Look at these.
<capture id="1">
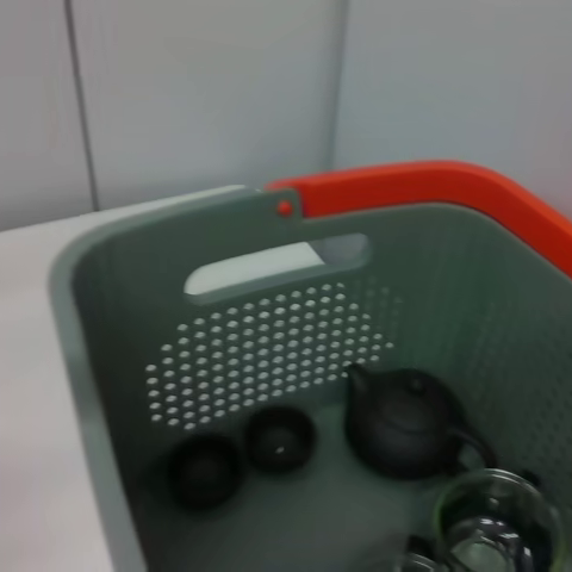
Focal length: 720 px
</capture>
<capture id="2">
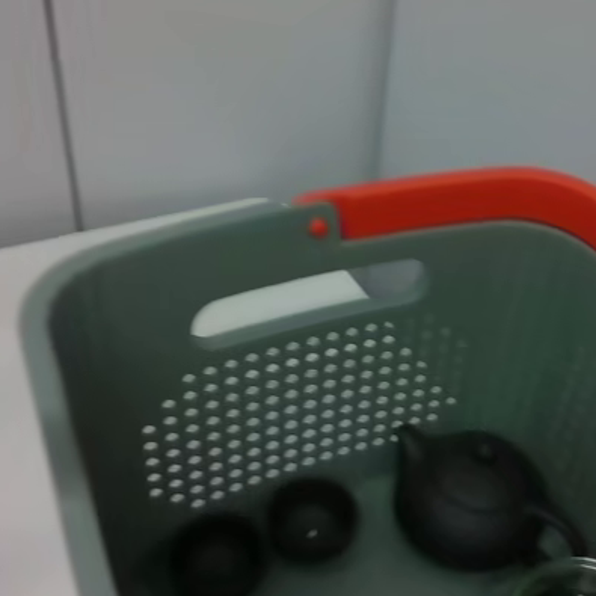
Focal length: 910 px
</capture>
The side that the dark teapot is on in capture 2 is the right.
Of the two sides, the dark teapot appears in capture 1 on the right.
